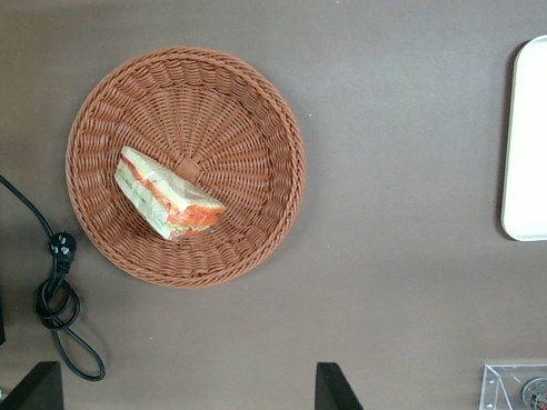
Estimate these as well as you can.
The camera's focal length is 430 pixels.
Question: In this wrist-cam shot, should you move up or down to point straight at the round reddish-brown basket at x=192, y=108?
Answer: up

